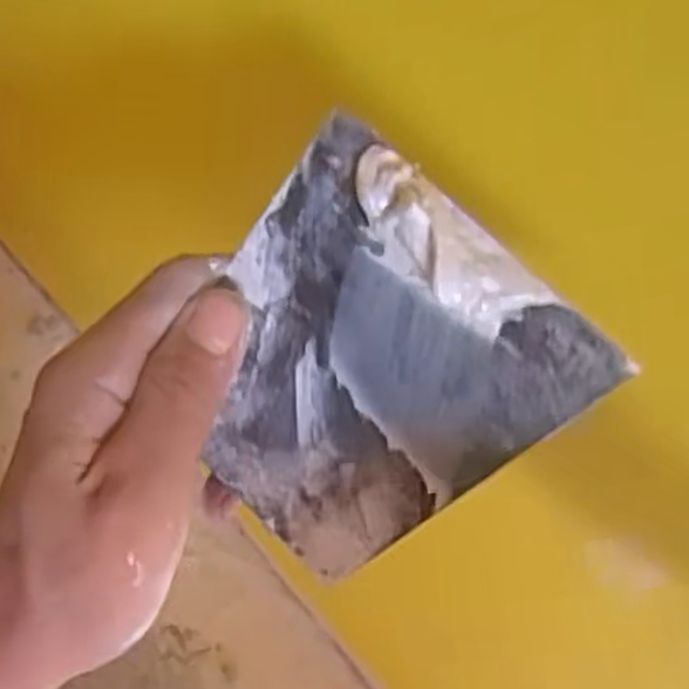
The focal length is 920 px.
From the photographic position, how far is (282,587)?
2.329 ft

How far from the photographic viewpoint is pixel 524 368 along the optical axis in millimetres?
248

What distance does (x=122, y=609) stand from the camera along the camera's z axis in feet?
0.773

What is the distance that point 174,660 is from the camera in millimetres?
670

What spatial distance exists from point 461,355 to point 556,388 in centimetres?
2.4

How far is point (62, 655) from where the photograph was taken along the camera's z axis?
23.8 centimetres

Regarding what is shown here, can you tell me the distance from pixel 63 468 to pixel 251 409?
5.5 centimetres

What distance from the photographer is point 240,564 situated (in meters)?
0.715

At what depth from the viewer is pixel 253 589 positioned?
2.342ft

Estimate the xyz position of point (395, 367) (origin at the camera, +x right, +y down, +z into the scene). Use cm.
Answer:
(1.2, 0.6, 25.2)

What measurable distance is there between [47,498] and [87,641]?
0.128ft

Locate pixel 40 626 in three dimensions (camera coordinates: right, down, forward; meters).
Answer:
(-0.079, 0.073, 0.234)

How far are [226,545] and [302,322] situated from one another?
1.629 feet

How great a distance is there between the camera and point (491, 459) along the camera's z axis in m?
0.250

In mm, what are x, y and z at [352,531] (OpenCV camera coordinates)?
(1, 50, 256)

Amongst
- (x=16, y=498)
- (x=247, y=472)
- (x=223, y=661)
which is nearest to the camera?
(x=16, y=498)

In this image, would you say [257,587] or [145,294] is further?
[257,587]

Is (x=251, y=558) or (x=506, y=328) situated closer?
(x=506, y=328)

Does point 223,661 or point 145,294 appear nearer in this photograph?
point 145,294

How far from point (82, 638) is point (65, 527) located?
30mm

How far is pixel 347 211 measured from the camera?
0.821 ft

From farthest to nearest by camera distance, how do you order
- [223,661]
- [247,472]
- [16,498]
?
[223,661] > [247,472] > [16,498]

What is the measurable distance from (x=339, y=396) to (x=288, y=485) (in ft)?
0.094
